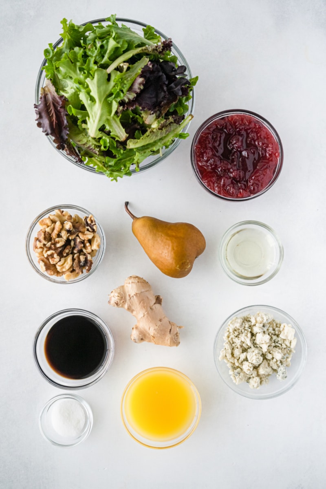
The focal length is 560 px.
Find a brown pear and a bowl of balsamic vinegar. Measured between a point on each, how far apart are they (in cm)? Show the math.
Brown pear: at (168, 243), depth: about 72.1 cm
Bowl of balsamic vinegar: at (73, 349), depth: about 76.2 cm
Offset across the image: about 19.2 cm
Depth offset = 76.2 - 72.1 = 4.1 cm
Total distance = sqrt(offset across the image^2 + depth offset^2) = sqrt(19.2^2 + 4.1^2) = 19.6 cm
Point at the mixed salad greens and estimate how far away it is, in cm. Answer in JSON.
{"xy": [113, 95], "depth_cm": 59.6}
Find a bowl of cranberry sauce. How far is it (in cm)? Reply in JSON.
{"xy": [237, 154], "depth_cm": 71.8}
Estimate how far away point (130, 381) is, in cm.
76.1
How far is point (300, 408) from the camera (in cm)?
78.5
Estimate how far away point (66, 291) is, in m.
0.78
